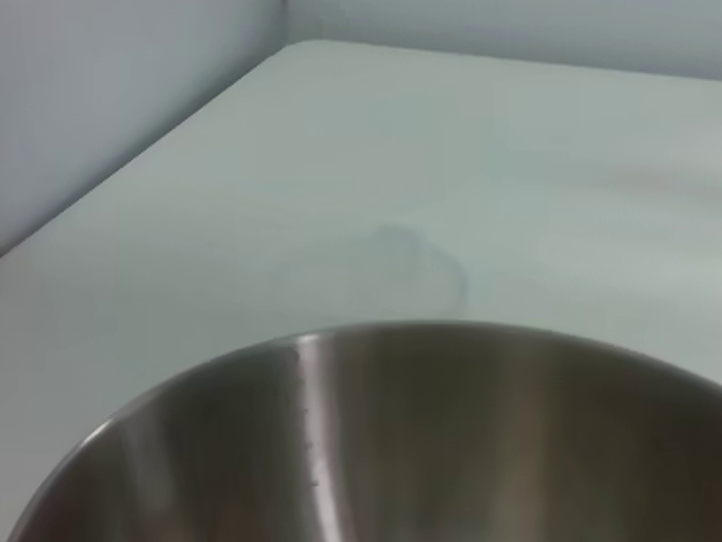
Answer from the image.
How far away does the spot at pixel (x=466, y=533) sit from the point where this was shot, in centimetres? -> Close to 38.8 centimetres.
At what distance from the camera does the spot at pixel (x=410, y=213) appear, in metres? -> It's roughly 0.640 metres from the lens.
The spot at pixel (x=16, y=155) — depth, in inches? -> It's about 23.8 inches away.
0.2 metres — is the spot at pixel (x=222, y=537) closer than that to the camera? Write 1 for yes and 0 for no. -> 0
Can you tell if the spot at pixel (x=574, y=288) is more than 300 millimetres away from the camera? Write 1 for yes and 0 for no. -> 1
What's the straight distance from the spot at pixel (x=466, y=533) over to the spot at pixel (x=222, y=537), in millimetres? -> ~81 millimetres
